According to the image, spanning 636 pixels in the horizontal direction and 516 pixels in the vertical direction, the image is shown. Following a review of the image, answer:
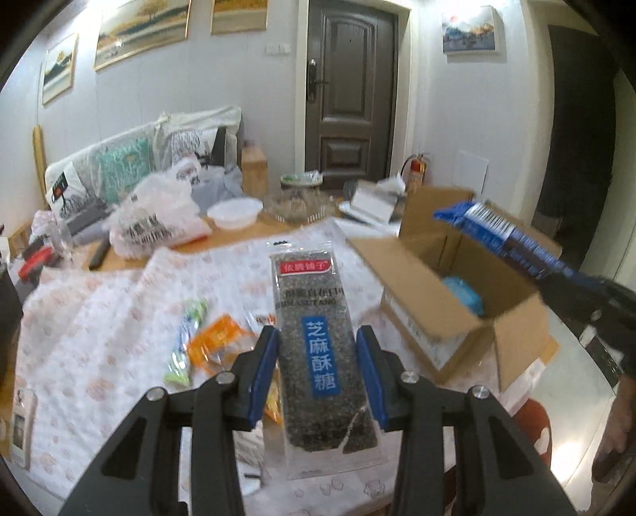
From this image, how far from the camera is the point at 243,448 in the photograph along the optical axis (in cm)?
18.4

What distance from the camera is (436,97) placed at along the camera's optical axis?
59.39 inches

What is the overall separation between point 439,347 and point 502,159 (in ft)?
5.416

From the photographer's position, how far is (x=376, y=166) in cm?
222.4

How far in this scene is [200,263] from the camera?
44.3 centimetres

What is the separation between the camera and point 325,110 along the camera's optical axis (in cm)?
177.3

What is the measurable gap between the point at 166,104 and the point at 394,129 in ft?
6.486

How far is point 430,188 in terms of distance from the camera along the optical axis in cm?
26.6

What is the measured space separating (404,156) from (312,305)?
2.267 metres

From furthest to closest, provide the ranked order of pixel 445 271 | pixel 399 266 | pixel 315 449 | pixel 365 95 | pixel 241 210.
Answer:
pixel 365 95, pixel 241 210, pixel 445 271, pixel 399 266, pixel 315 449

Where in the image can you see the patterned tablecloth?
[99, 317]

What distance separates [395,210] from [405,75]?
6.605 feet

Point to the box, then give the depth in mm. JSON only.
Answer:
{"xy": [445, 293], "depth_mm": 210}

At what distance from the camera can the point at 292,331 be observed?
132 millimetres

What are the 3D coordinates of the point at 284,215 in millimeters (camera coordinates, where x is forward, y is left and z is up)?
(584, 81, 130)

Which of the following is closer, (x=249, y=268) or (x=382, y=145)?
(x=249, y=268)

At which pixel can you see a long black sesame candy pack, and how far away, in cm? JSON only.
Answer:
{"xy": [313, 329], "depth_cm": 13.2}

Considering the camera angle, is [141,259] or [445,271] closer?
[445,271]

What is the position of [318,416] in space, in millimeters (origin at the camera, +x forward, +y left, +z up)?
(99, -1, -69)

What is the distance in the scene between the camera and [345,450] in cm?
9.0
